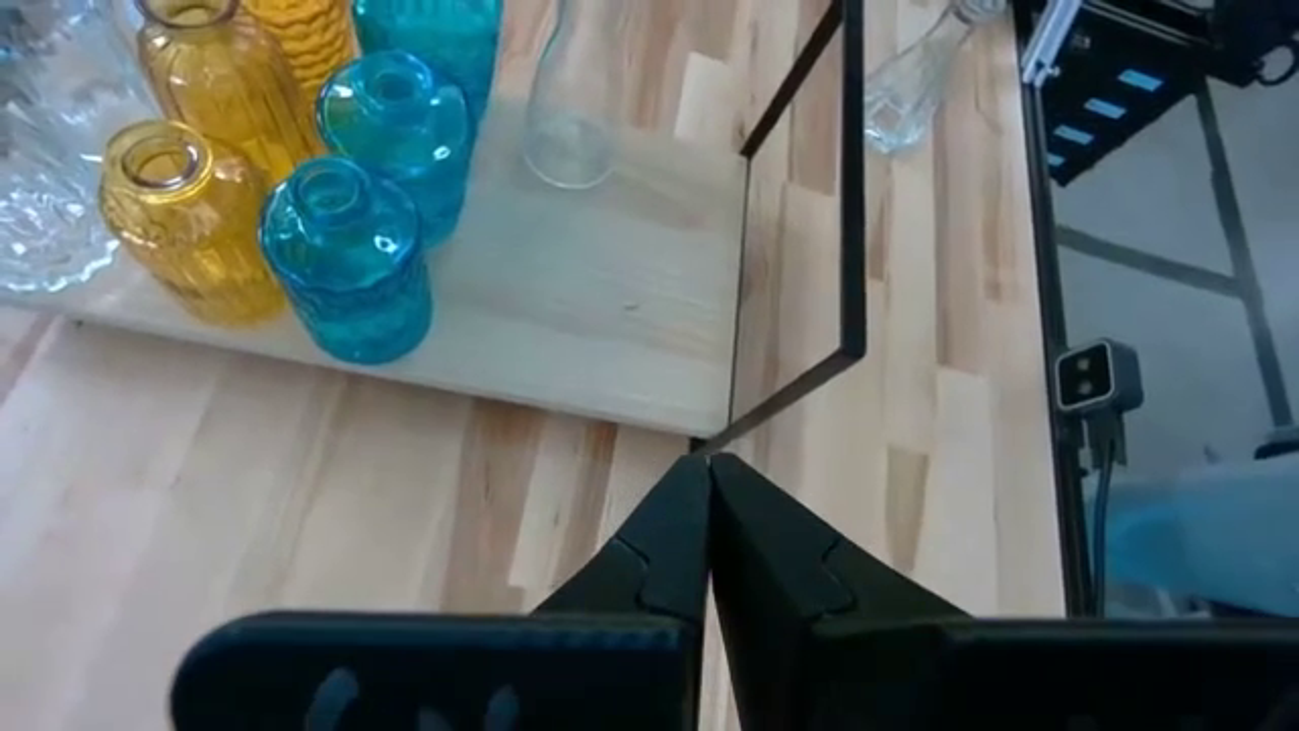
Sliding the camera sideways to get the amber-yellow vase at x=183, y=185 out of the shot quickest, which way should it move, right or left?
Right.
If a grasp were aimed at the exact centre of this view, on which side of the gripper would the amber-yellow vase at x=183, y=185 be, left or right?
Left.
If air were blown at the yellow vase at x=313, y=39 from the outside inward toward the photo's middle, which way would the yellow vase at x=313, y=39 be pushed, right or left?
Right.
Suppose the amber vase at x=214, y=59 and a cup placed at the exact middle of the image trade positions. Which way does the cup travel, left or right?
Left.
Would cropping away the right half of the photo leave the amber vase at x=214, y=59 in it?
Yes.
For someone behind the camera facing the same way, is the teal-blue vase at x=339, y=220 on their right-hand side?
No.
